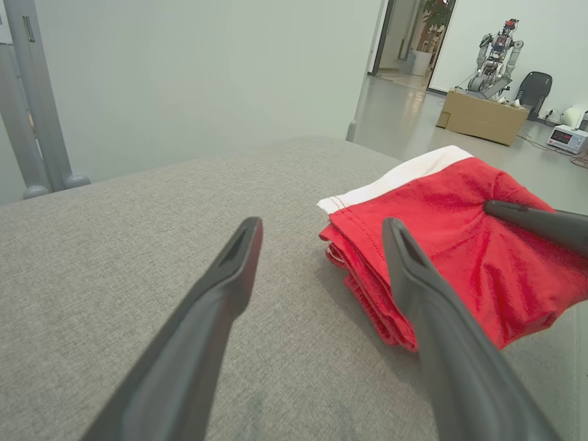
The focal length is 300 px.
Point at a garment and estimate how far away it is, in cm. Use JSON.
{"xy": [517, 277], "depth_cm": 19.5}
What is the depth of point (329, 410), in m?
0.161
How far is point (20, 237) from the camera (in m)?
0.224
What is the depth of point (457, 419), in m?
0.055
